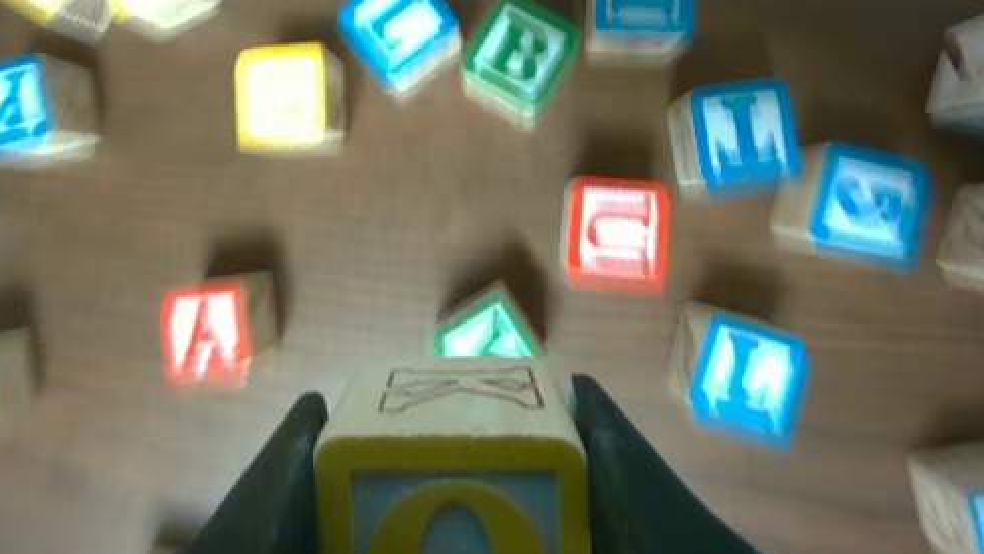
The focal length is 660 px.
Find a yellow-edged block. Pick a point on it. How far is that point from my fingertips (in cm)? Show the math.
Where the fingertips would meet: pixel (426, 440), depth: about 9.5 cm
Yellow-edged block: pixel (449, 457), depth: about 7.0 cm
Ahead = object depth - fingertip depth = 7.0 - 9.5 = -2.5 cm
Right of the fingertips: about 0.3 cm
Down from the fingertips: about -0.7 cm
Total distance = sqrt(ahead^2 + right^2 + down^2) = sqrt((-2.5)^2 + 0.3^2 + (-0.7)^2) = 2.6 cm
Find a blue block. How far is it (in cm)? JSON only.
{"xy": [401, 33], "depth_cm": 21.7}
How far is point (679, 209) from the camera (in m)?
0.235
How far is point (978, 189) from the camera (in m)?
0.214
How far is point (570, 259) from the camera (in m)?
0.209
